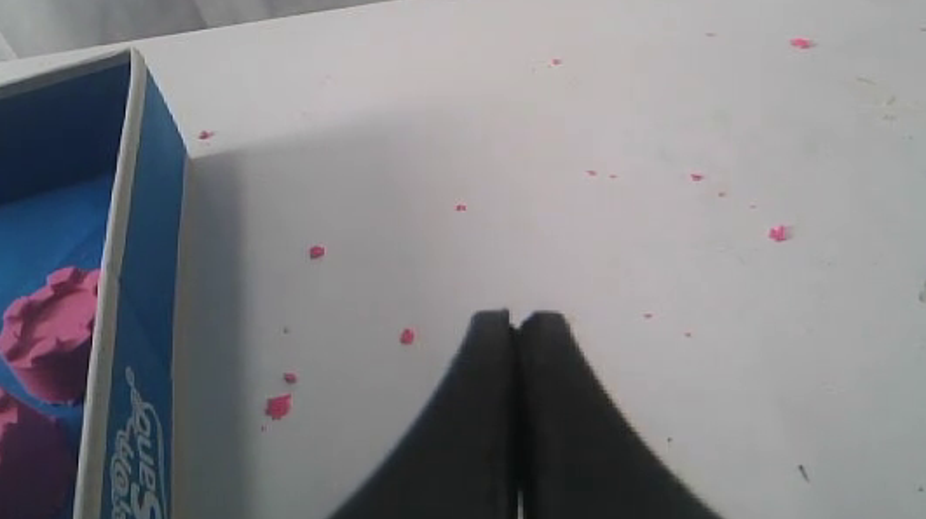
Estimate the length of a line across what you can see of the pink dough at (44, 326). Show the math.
True size ≈ 6.4 cm
Opposite edges: (35, 397), (52, 274)
Size in the image = √((52 − 35)² + (397 − 274)²) = 124 px
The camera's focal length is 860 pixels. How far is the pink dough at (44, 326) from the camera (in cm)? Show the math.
Depth = focal length × true size / size in the image = 860 × 6.4 / 124 = 44.4 cm
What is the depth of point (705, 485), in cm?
35.5
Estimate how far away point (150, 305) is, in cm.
41.7
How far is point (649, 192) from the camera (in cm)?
49.2
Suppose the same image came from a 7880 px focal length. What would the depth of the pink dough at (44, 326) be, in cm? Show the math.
Depth = focal length × true size / size in the image = 7880 × 6.4 / 124 = 406.7 cm
